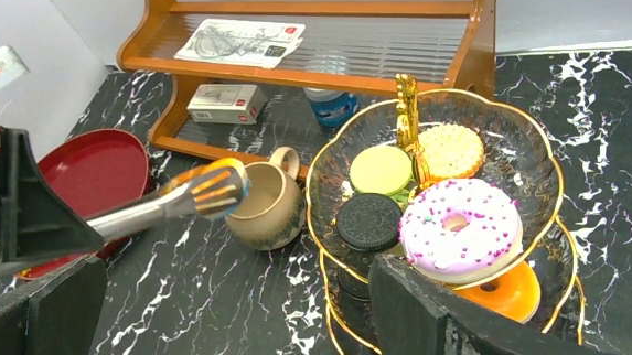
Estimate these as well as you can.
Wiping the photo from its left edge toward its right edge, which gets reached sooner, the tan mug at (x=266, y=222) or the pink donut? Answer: the tan mug
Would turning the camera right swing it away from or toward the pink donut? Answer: toward
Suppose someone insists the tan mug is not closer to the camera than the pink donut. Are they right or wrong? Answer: right
